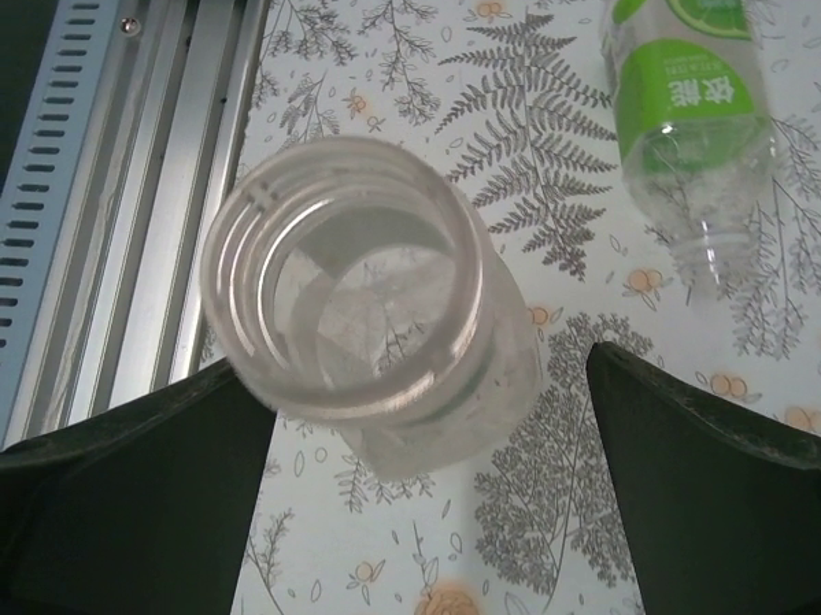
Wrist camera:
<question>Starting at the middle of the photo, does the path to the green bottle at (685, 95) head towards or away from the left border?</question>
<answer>away from</answer>
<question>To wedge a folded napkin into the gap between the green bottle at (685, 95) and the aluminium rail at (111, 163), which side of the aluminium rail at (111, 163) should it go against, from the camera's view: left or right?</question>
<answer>right</answer>
